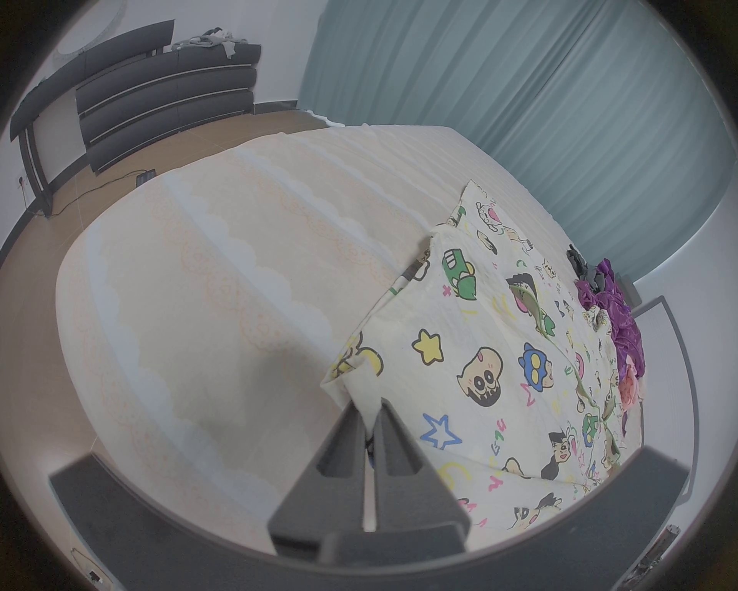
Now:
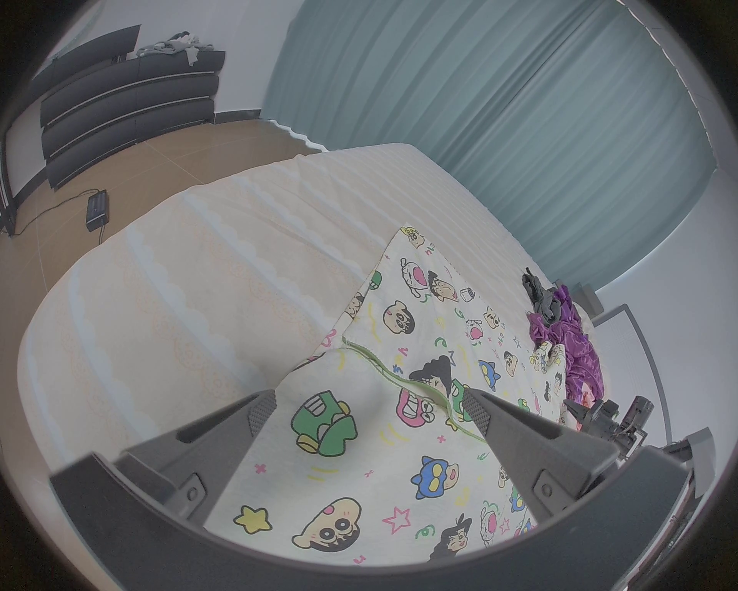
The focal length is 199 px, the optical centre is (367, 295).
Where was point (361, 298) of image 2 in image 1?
[455, 219]
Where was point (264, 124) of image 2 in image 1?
[301, 114]
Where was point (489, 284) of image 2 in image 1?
[541, 245]
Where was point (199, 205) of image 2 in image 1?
[302, 139]
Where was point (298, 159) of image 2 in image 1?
[366, 125]
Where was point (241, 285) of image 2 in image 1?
[361, 191]
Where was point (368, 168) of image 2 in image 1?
[425, 140]
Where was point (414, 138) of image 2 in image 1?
[451, 123]
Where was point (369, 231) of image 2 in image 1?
[443, 181]
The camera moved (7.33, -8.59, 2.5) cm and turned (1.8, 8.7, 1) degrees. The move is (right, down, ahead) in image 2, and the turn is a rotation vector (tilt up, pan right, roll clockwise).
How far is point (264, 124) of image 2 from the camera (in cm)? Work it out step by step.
In image 1: (301, 114)
Lens distortion: too large to triangulate
Depth by eye ≈ 129.3 cm
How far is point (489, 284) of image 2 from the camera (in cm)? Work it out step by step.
In image 1: (541, 245)
Lens distortion: too large to triangulate
Depth by eye ≈ 40.1 cm
